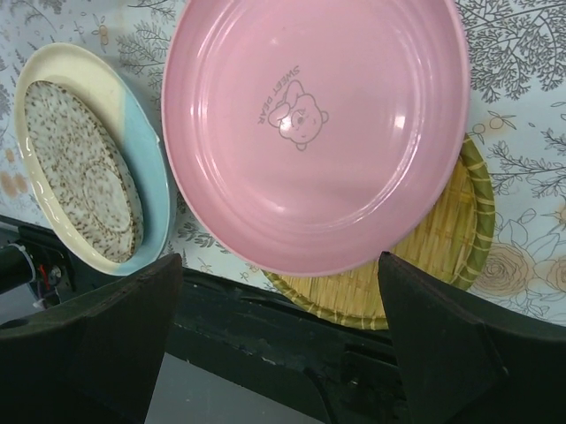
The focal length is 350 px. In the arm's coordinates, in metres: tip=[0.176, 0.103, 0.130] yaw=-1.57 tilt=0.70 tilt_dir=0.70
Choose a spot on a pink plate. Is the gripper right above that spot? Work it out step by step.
Pink plate: at (315, 114)
Where the gripper would land: (342, 208)
Offset right in the image ≈ -0.025 m
Offset up in the image ≈ 0.054 m
Image right, in the arm's axes = (cos(yaw), sin(yaw)) = (cos(-1.57), sin(-1.57)) = (0.001, -1.000)
Image up, in the arm's axes = (-sin(yaw), cos(yaw)) = (1.000, 0.001)
Move = offset right * image right + offset up * image up = -0.025 * (0.001, -1.000) + 0.054 * (1.000, 0.001) = (0.054, 0.025) m
Goal = tip + move = (0.176, 0.103) + (0.054, 0.025) = (0.230, 0.128) m
Distance to move = sqrt(0.054^2 + 0.025^2) = 0.060 m
Lined up (within 0.02 m)? 0.060 >= 0.02, so no
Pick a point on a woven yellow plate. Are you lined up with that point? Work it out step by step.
Woven yellow plate: at (448, 246)
Where the gripper would land: (342, 208)
Offset right in the image ≈ 0.062 m
Offset up in the image ≈ -0.023 m
Image right, in the arm's axes = (cos(yaw), sin(yaw)) = (cos(-1.57), sin(-1.57)) = (0.001, -1.000)
Image up, in the arm's axes = (-sin(yaw), cos(yaw)) = (1.000, 0.001)
Move = offset right * image right + offset up * image up = 0.062 * (0.001, -1.000) + (-0.023) * (1.000, 0.001) = (-0.023, -0.062) m
Goal = tip + move = (0.176, 0.103) + (-0.023, -0.062) = (0.153, 0.041) m
Distance to move = sqrt((-0.023)^2 + (-0.062)^2) = 0.066 m
Lined up (within 0.02 m)? 0.066 >= 0.02, so no
